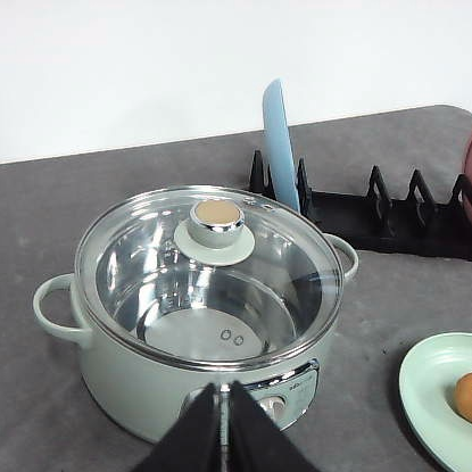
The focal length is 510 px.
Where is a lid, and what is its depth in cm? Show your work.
Pixel: (214, 245)
Opposite edges: (76, 277), (342, 277)
Size in pixels = 342 − 76 = 266 px
Actual size ≈ 23.8 cm
Distance from the camera = focal length × actual size ÷ size in pixels = 510 × 23.8 ÷ 266 = 45.6 cm
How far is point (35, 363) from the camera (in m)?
0.54
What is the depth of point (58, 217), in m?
0.73
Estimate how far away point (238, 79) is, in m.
0.91
